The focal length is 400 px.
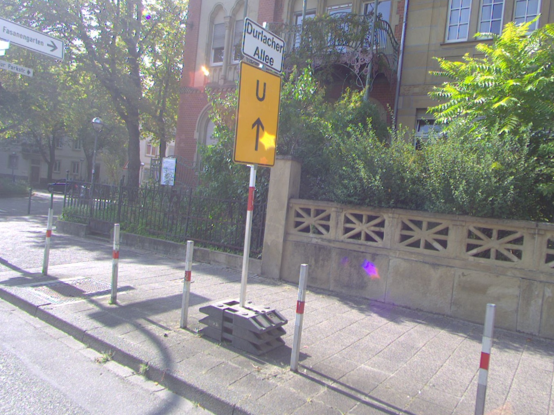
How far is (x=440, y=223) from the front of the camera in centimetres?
551

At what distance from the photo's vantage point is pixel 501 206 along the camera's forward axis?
16.3 ft

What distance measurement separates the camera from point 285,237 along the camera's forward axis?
6882 millimetres

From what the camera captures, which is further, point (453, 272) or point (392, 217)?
point (392, 217)

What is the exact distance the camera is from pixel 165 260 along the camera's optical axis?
26.2 ft

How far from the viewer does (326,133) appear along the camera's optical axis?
23.8 feet

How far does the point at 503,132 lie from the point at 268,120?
146 inches

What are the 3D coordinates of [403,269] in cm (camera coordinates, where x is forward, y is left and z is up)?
(573, -184, -87)

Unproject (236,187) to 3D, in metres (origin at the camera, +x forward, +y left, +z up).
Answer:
(8.28, 0.80, 0.39)

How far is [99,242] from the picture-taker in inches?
375

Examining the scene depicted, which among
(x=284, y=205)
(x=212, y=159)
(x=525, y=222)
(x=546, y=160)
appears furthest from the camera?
(x=212, y=159)

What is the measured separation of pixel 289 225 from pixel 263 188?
946mm

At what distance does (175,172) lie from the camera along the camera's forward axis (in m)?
14.1

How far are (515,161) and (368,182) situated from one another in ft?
6.72

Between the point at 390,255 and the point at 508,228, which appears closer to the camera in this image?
the point at 508,228

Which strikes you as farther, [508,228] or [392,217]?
[392,217]

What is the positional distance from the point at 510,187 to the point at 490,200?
0.30 meters

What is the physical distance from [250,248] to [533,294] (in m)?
4.55

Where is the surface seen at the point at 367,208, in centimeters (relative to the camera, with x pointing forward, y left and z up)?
(605, -138, -2)

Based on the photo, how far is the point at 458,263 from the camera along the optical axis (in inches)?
211

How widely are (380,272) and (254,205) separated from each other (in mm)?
2819

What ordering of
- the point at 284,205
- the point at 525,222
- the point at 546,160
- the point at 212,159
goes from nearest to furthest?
the point at 525,222 → the point at 546,160 → the point at 284,205 → the point at 212,159

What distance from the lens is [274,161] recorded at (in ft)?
13.7
